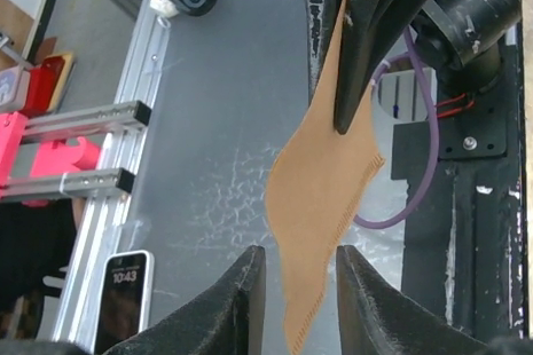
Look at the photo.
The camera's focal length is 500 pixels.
Prompt: If the jaws kept going straight ahead, would they pass within 0.03 meters of the brown paper coffee filter? (Y/N)
Response: Y

Prompt: Forward distance along the gripper's axis, fingertips to the brown paper coffee filter (m)? Roughly is fine.
Response: 0.04

